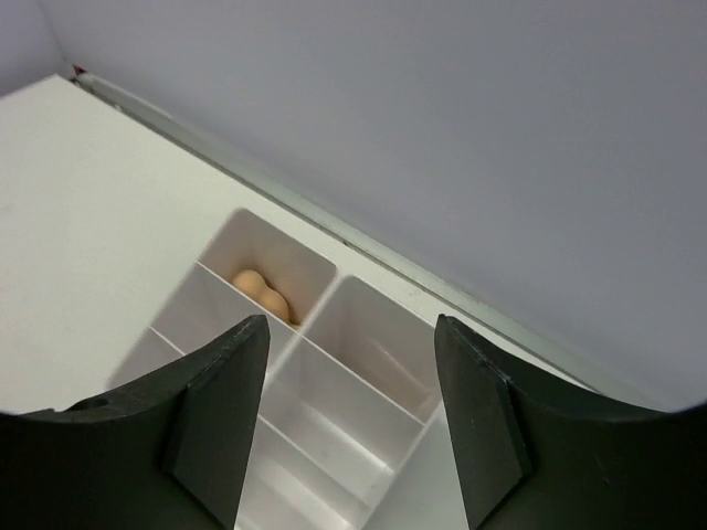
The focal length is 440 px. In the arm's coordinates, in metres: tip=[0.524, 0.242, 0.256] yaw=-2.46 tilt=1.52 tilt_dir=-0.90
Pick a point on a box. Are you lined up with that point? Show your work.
Box: pixel (333, 363)
Where the gripper would land, going straight down: (327, 477)
Gap right in the image ≈ -0.001 m
Gap up in the image ≈ 0.053 m
Image right, in the arm's axes = (cos(yaw), sin(yaw)) = (cos(-2.46), sin(-2.46)) = (-0.777, -0.630)
Image up, in the arm's axes = (-sin(yaw), cos(yaw)) = (0.630, -0.777)
Move = gap right × image right + gap up × image up = -0.001 × (-0.777, -0.630) + 0.053 × (0.630, -0.777) = (0.034, -0.041) m
New position = tip + move = (0.524, 0.242) + (0.034, -0.041) = (0.558, 0.201) m
Length of the move = √(0.034² + (-0.041)²) = 0.053 m
Lined up (within 0.02 m)? 0.053 ≥ 0.02, so no
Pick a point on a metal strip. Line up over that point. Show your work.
Metal strip: pixel (363, 236)
Where the gripper would land, going straight down: (327, 477)
Gap right in the image ≈ 0.036 m
Gap up in the image ≈ 0.266 m
Image right, in the arm's axes = (cos(yaw), sin(yaw)) = (cos(-2.46), sin(-2.46)) = (-0.777, -0.630)
Image up, in the arm's axes = (-sin(yaw), cos(yaw)) = (0.630, -0.777)
Move = gap right × image right + gap up × image up = 0.036 × (-0.777, -0.630) + 0.266 × (0.630, -0.777) = (0.140, -0.229) m
New position = tip + move = (0.524, 0.242) + (0.140, -0.229) = (0.664, 0.013) m
Length of the move = √(0.140² + (-0.229)²) = 0.268 m
Already lined up (within 0.02 m)? 0.268 ≥ 0.02, so no
